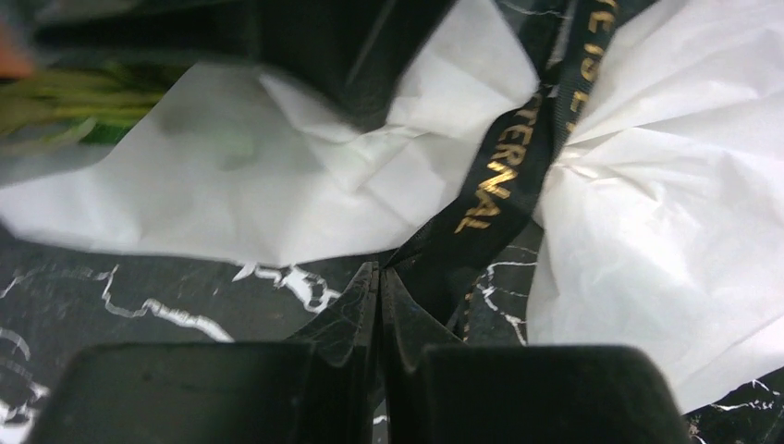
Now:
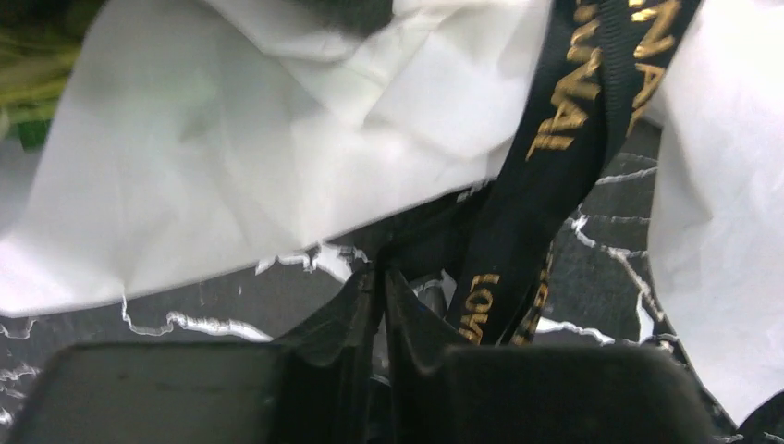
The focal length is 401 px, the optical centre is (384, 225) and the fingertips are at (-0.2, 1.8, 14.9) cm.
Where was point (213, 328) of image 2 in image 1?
[181, 320]
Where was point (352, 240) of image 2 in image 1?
[318, 269]
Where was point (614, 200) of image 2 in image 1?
[514, 280]
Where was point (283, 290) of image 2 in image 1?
[252, 299]
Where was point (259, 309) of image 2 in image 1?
[227, 310]
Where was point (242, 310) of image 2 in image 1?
[212, 308]
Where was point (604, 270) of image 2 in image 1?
[500, 331]
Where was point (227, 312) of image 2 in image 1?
[199, 308]
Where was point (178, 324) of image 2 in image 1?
[152, 310]
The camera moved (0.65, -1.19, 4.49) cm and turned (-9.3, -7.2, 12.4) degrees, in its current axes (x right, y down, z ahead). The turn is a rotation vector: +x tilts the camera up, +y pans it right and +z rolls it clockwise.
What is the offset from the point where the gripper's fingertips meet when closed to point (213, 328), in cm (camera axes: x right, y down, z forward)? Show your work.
In image 1: (181, 320)
Lens distortion: small
With the camera's turn undone = (181, 320) rotated by (9.3, 7.2, -12.4) degrees = (262, 283)
Parallax in x = 262 − 213 = 49 px
Pixels from centre = 262 − 384 = -122 px
Depth = (focal length × move right − pixels from centre × move ahead) / parallax = (401 × 0.65 − (-122) × 4.49) / 49 = (260.65 − (-547.78)) / 49 = 808.43 / 49 = 16.5 cm
Right of the camera = (x − centre x) × depth / focal length = (213 − 384) × 16.5 / 401 = -7.0 cm
Down from the camera = (y − centre y) × depth / focal length = (328 − 225) × 16.5 / 401 = 4.2 cm
From the fingertips = (right, down, depth) − fingertips = (-7.0, 4.2, 16.5) − (-0.2, 1.8, 14.9) = (-6.8, 2.4, 1.6) cm
Between the fingers? no
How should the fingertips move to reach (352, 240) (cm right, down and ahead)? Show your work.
In image 1: (318, 269)
Lens distortion: small
With the camera's turn undone = (318, 269) rotated by (9.3, 7.2, -12.4) degrees = (373, 212)
Parallax in y = 212 − 240 = -28 px
Pixels from centre = 212 − 225 = -13 px
Depth = (focal length × move down − pixels from centre × move ahead) / parallax = (401 × (-1.19) − (-13) × 4.49) / (-28) = (-477.19 − (-58.37)) / (-28) = -418.82 / (-28) = 15.0 cm
Right of the camera = (x − centre x) × depth / focal length = (352 − 384) × 15.0 / 401 = -1.2 cm
Down from the camera = (y − centre y) × depth / focal length = (240 − 225) × 15.0 / 401 = 0.6 cm
From the fingertips = (right, down, depth) − fingertips = (-1.2, 0.6, 15.0) − (-0.2, 1.8, 14.9) = (-1.0, -1.2, 0.1) cm
Between the fingers? maybe
